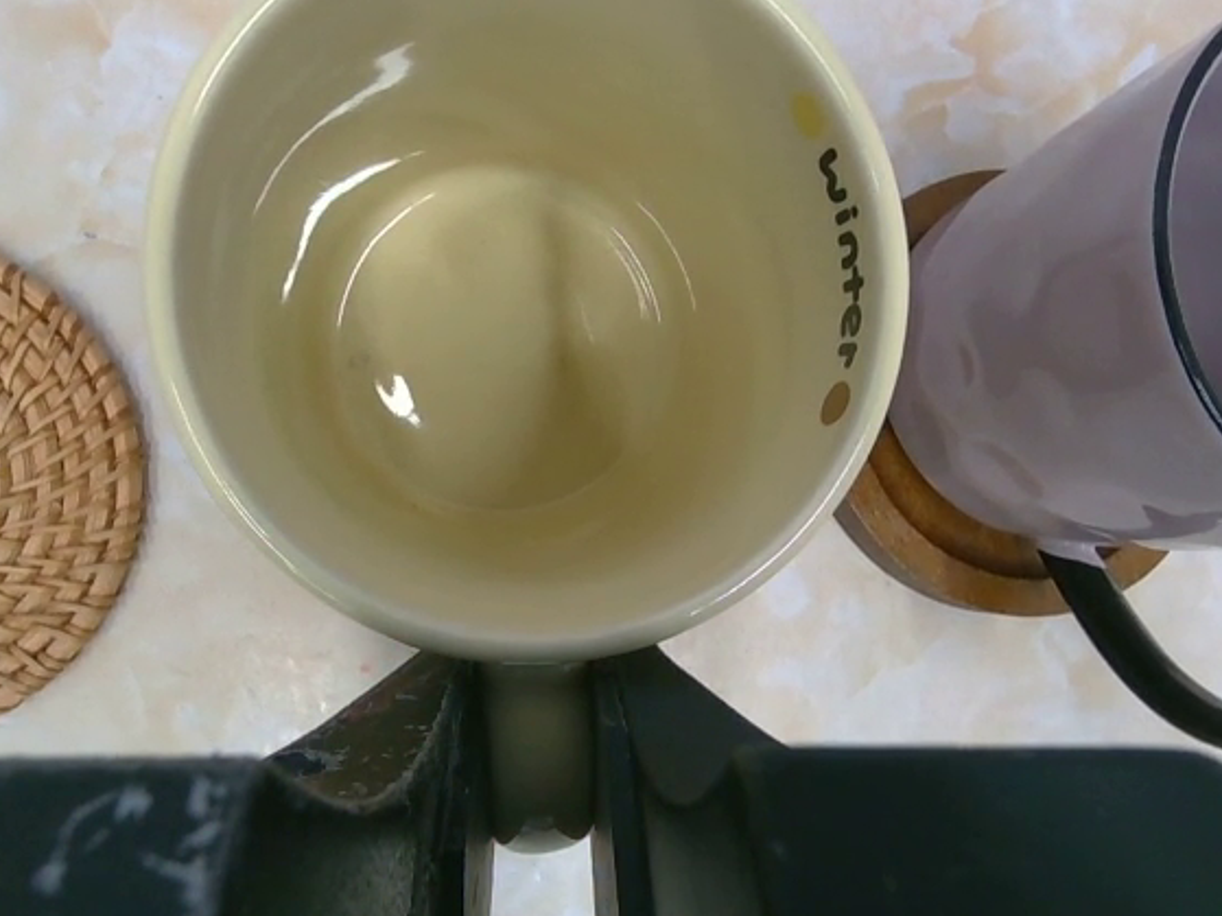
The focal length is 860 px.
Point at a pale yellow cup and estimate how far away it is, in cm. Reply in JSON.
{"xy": [530, 239], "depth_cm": 14.0}
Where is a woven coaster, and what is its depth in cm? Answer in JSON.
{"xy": [5, 425], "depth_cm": 17.0}
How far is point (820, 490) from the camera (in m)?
0.098
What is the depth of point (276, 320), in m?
0.120
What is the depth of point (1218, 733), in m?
0.146
